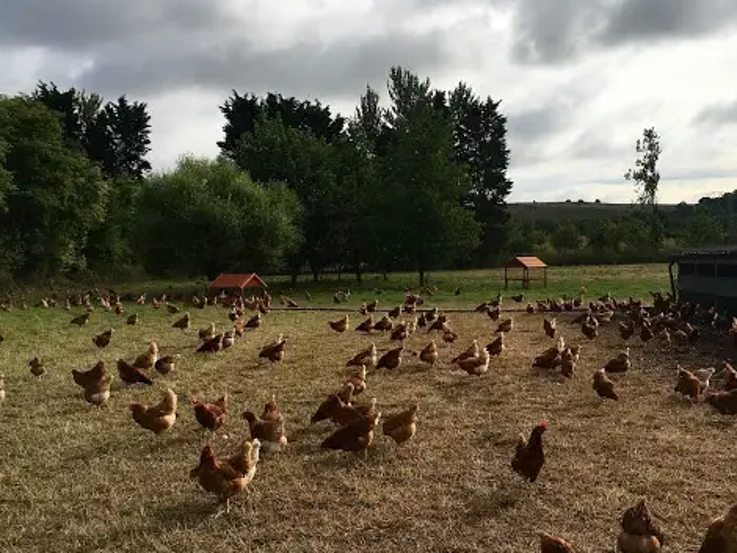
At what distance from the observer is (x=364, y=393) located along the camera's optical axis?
12932 millimetres

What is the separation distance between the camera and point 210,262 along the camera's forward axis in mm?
41109

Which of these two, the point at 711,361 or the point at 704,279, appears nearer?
the point at 711,361

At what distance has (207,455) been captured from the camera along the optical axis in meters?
7.65

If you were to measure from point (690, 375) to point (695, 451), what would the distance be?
10.1 ft

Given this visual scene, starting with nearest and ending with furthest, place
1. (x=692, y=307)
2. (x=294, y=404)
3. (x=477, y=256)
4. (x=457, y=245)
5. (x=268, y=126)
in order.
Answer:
(x=294, y=404)
(x=692, y=307)
(x=457, y=245)
(x=268, y=126)
(x=477, y=256)

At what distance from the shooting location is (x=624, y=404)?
1168 cm

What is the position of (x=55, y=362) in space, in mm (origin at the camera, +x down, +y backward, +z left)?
(1954, -16905, 7131)

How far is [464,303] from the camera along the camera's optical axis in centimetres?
3251

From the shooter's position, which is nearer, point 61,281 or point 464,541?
point 464,541

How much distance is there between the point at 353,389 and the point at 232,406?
2.05 meters

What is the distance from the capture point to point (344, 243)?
152ft

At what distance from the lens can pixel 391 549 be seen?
646 centimetres

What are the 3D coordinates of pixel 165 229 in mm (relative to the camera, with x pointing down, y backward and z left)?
(-2652, -40479, 11275)

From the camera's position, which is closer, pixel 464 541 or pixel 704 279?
pixel 464 541

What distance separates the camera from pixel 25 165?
41.0m

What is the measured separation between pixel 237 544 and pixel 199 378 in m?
8.46

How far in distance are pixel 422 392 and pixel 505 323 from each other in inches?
324

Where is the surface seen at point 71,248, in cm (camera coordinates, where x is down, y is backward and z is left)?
(-170, -4318, 1745)

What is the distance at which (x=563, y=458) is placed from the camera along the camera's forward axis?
29.0 feet

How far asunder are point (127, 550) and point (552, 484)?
14.4 ft

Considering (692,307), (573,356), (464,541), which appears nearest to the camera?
(464,541)

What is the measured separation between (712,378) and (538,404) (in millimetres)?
4271
